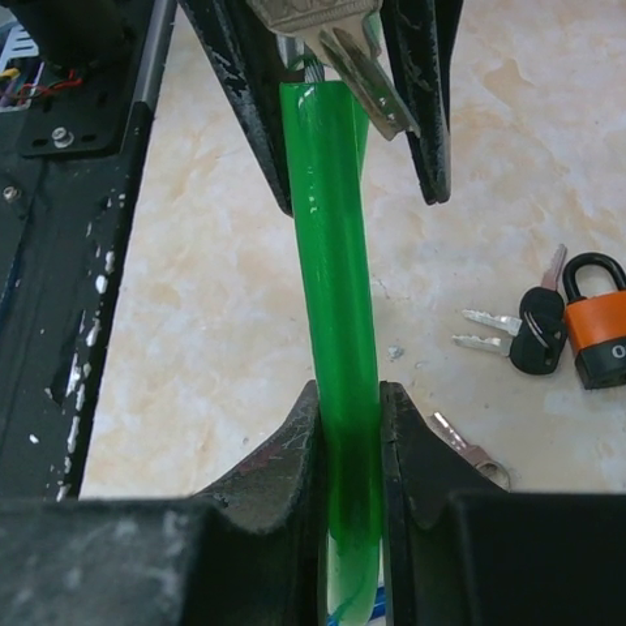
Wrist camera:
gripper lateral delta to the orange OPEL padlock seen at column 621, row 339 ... Right by 11.8 cm
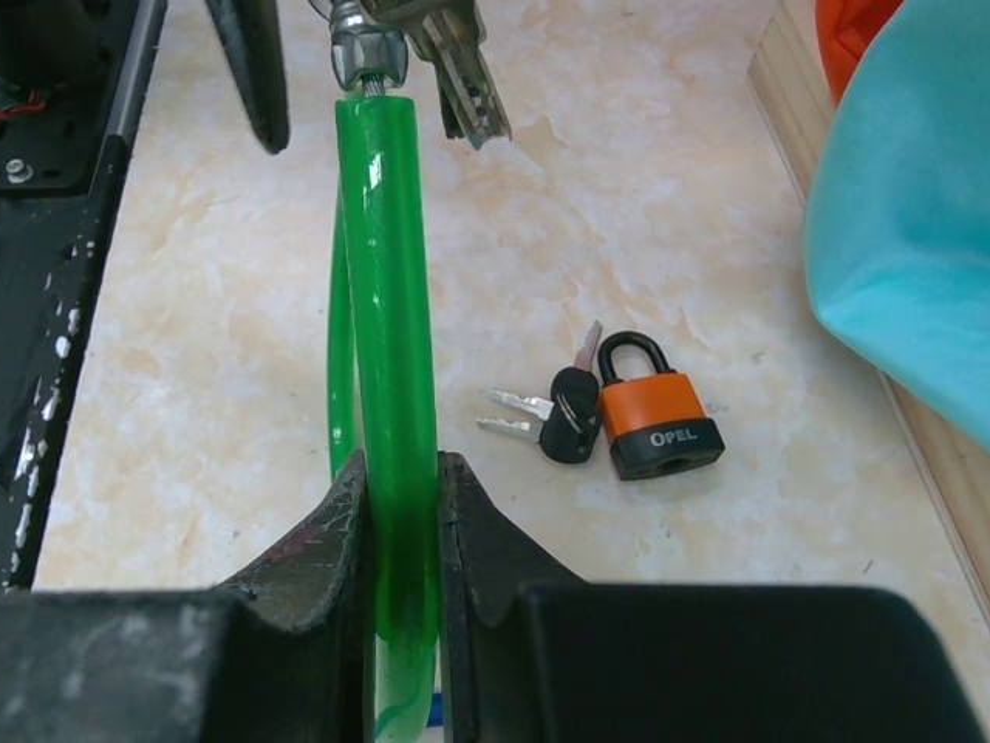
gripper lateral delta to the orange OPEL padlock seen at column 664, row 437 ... Right by 10.3 cm
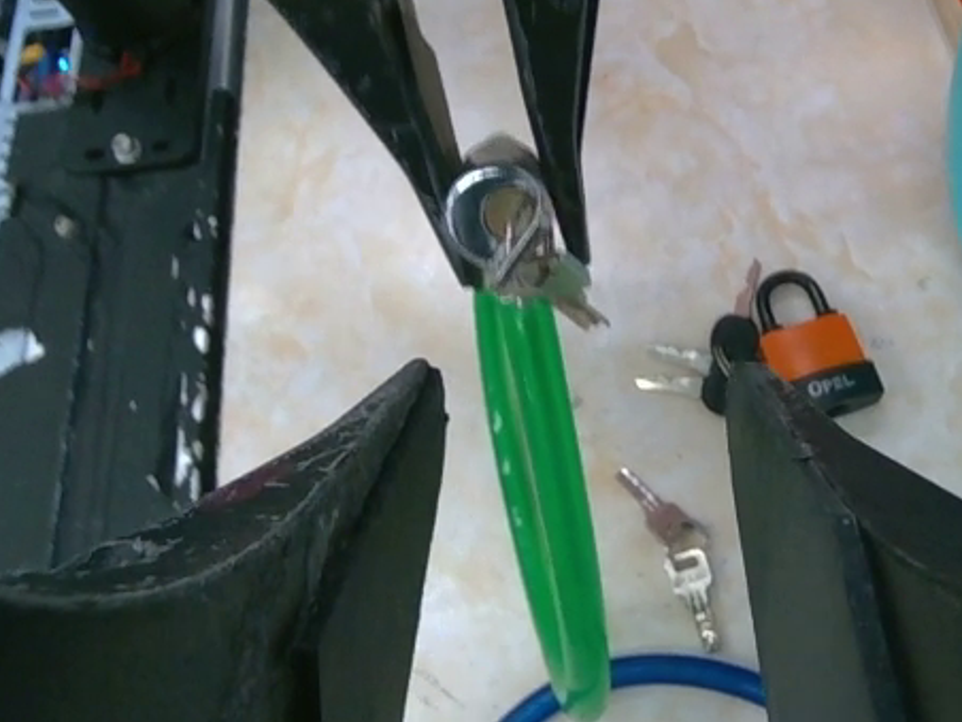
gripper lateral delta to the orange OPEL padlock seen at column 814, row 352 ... Right by 9.1 cm
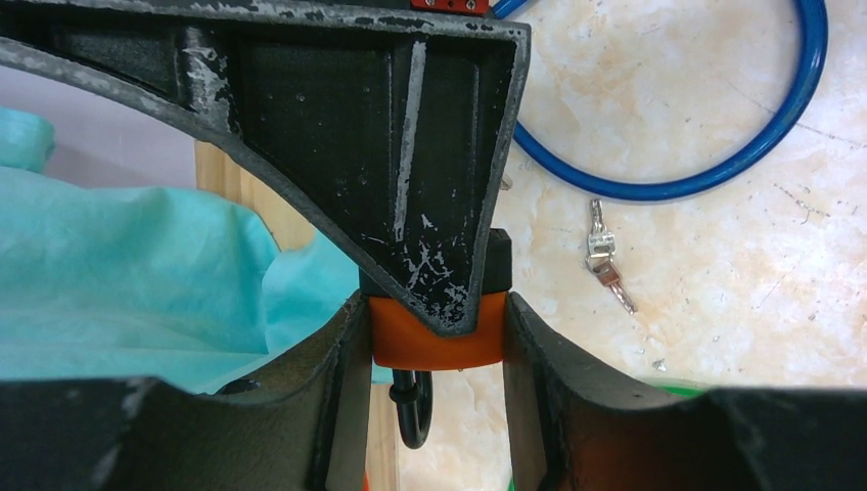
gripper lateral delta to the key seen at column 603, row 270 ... Right by 11.5 cm
